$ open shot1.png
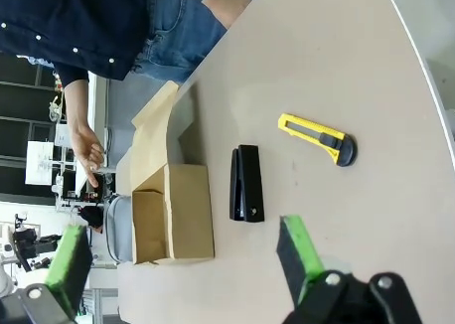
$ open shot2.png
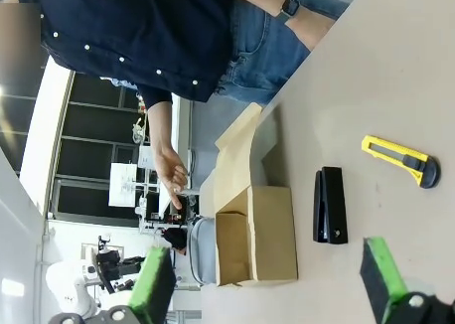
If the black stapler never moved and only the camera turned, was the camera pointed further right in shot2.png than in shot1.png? No
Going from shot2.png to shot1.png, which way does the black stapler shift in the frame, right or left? Left
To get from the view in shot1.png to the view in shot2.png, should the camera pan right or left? Left
